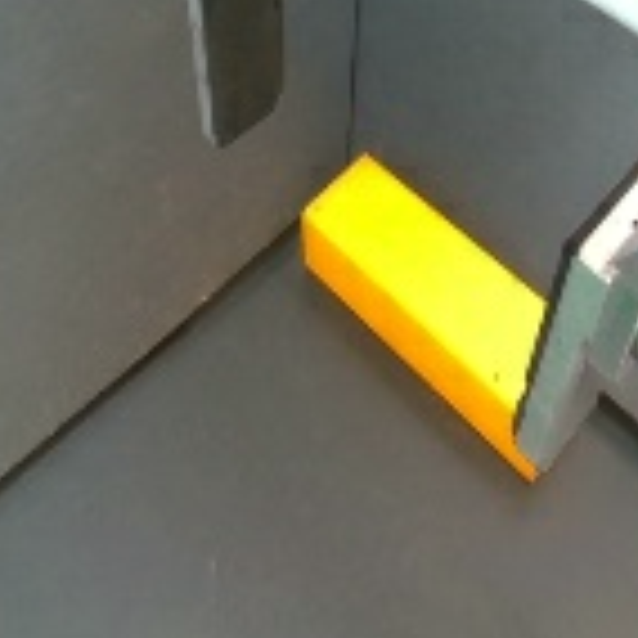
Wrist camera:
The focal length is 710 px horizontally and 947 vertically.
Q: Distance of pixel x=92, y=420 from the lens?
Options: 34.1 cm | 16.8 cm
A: 34.1 cm
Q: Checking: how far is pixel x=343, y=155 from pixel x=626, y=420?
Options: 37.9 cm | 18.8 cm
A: 18.8 cm
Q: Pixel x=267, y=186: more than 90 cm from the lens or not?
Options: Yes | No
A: No
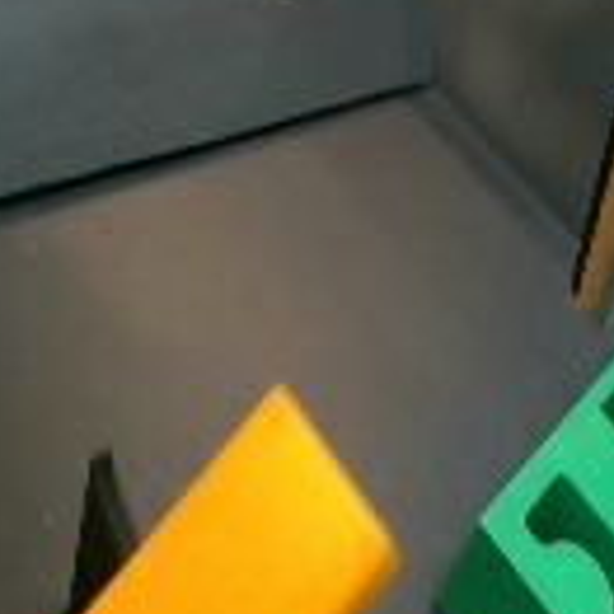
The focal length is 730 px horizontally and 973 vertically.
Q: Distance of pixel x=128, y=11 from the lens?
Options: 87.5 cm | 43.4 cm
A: 43.4 cm
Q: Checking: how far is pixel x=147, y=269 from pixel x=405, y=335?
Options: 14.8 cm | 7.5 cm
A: 14.8 cm
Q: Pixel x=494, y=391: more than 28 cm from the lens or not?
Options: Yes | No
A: Yes
